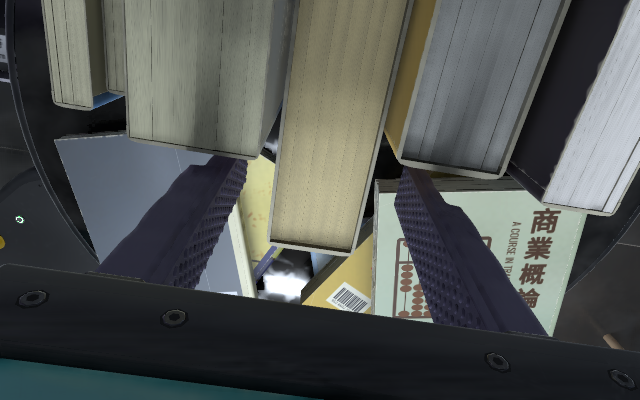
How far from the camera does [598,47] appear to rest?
127mm

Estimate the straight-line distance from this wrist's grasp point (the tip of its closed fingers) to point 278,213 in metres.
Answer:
0.036

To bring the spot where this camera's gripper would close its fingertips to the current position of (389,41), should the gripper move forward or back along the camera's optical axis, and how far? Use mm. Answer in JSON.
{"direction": "back", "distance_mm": 25}

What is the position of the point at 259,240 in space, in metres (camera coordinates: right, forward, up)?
(-0.064, 0.426, -0.043)

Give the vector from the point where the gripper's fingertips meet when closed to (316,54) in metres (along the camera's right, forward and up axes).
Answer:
(-0.004, -0.022, 0.053)

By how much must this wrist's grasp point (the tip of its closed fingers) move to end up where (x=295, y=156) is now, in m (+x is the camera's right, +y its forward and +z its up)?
(-0.015, -0.001, 0.008)

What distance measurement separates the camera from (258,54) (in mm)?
135

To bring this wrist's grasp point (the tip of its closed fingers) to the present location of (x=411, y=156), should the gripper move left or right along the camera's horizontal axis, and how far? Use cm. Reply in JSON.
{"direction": "right", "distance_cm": 3.6}

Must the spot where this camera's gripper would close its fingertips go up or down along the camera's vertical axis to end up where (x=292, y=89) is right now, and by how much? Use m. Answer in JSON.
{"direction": "up", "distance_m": 0.038}

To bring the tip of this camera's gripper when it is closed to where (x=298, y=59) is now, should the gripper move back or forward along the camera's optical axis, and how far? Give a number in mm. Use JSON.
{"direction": "back", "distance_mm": 21}

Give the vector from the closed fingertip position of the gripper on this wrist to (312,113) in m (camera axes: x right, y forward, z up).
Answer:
(-0.006, -0.010, 0.028)

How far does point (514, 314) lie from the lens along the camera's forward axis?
105 mm

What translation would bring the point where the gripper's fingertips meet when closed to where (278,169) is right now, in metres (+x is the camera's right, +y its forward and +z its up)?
(-0.023, -0.001, 0.001)

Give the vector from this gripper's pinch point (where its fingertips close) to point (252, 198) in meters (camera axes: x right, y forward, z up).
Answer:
(-0.070, 0.198, -0.013)

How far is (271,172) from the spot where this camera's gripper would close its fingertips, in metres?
0.192

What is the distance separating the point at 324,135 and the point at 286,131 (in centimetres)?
1.9

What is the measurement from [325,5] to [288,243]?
12.2 centimetres

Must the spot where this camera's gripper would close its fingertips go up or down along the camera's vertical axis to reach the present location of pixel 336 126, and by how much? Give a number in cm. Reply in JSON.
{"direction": "up", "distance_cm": 2.2}

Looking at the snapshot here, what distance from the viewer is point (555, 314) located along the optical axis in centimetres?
39.5

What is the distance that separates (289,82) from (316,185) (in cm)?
5.5
